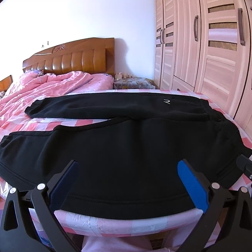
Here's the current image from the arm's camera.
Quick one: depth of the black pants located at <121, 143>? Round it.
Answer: 28 centimeters
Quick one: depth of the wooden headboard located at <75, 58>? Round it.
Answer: 147 centimeters
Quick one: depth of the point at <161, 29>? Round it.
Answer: 111 centimeters
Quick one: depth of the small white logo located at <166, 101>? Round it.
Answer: 46 centimeters
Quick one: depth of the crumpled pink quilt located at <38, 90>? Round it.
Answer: 87 centimeters
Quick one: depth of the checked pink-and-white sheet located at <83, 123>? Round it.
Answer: 37 centimeters
